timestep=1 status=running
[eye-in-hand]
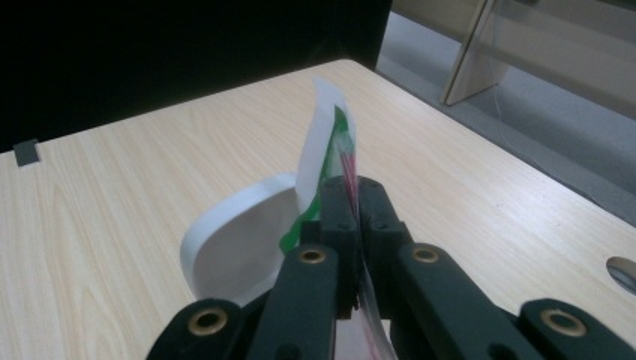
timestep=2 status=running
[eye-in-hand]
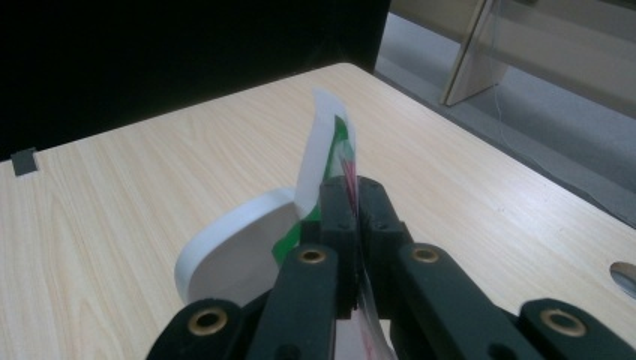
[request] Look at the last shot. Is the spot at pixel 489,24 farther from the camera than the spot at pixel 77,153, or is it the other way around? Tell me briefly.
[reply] I think the spot at pixel 489,24.
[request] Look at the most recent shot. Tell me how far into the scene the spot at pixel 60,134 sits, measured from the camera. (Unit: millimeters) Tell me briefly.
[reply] 636 mm from the camera.
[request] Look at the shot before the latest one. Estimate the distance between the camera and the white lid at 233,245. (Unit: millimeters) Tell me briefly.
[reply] It's roughly 145 mm from the lens.
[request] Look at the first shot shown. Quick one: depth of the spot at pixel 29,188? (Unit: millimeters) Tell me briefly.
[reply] 355 mm, roughly.
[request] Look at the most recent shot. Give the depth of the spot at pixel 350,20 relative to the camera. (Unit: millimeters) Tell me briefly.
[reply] The spot at pixel 350,20 sits about 1142 mm away.
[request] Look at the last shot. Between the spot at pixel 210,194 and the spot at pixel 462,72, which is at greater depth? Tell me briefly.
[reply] The spot at pixel 462,72 is farther.
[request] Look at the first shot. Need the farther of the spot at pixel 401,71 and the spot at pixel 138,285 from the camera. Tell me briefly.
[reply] Looks like the spot at pixel 401,71.
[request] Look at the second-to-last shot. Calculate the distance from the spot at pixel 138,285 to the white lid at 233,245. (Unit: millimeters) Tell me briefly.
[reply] About 201 mm.
